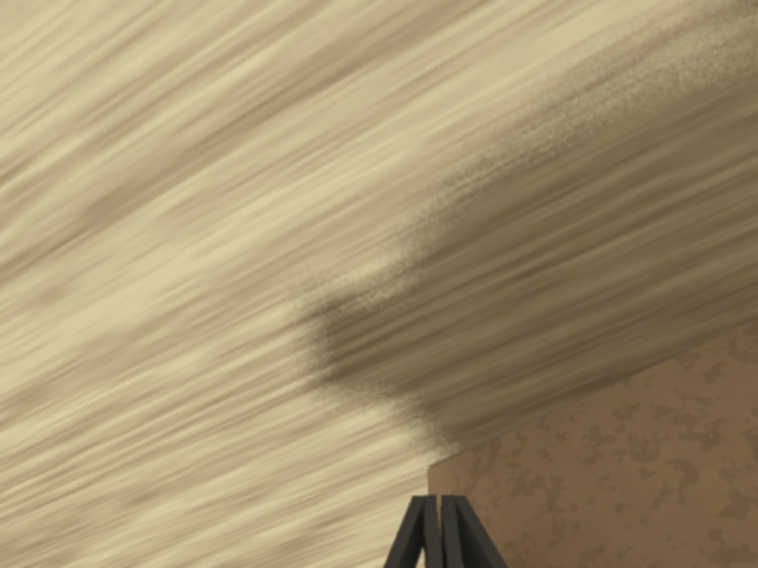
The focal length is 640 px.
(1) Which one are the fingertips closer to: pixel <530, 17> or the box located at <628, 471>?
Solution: The box located at <628, 471>
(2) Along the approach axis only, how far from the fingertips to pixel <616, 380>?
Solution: About 27 mm
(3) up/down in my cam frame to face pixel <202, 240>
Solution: Up
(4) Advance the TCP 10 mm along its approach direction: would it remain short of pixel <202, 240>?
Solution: Yes
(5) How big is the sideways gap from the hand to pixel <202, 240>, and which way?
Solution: Left by 40 mm
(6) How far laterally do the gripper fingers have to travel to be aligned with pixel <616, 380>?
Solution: Right by 35 mm
